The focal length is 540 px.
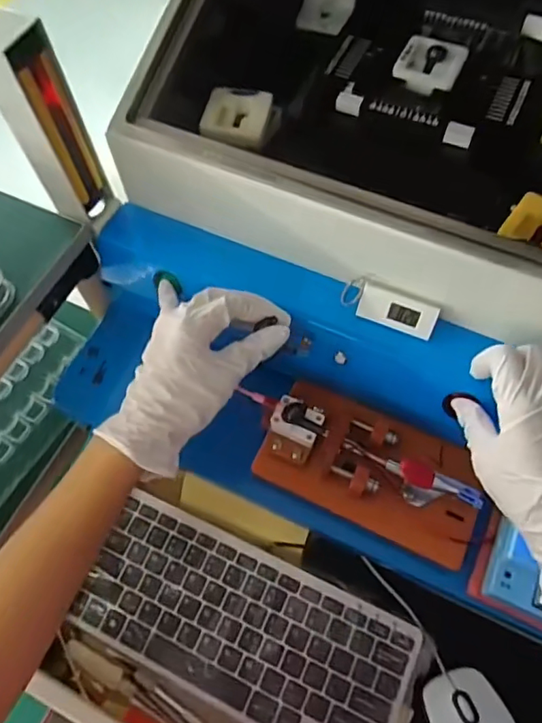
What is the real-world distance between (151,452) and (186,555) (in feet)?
0.49

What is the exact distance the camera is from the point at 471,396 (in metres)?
0.39

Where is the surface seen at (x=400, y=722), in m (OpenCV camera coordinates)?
(0.097, 0.271, 0.405)

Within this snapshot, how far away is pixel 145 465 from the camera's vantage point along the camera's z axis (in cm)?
35.4

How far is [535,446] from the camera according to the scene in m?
0.31

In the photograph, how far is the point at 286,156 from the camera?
0.44 metres

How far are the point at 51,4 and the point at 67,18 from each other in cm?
7.1

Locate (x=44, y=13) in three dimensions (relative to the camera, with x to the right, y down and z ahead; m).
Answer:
(-0.770, -1.182, 1.835)

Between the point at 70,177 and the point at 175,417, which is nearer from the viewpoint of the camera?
the point at 175,417

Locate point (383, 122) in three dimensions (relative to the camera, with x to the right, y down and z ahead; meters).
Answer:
(0.089, -0.189, 0.427)

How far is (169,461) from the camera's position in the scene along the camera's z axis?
36.3cm

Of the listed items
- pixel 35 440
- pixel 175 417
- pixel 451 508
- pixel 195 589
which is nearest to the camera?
pixel 175 417

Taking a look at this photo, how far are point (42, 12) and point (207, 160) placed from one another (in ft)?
6.30

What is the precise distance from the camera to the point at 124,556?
0.46 m

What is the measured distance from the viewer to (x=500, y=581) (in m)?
0.36

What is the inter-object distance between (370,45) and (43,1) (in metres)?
1.89

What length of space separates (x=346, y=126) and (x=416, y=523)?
315 mm

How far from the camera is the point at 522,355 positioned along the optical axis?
335mm

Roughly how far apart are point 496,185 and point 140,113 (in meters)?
0.27

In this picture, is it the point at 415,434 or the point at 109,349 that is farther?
the point at 109,349

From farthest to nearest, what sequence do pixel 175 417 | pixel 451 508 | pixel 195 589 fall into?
pixel 195 589 → pixel 451 508 → pixel 175 417

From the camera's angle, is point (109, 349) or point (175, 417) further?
point (109, 349)

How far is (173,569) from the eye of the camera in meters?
0.46
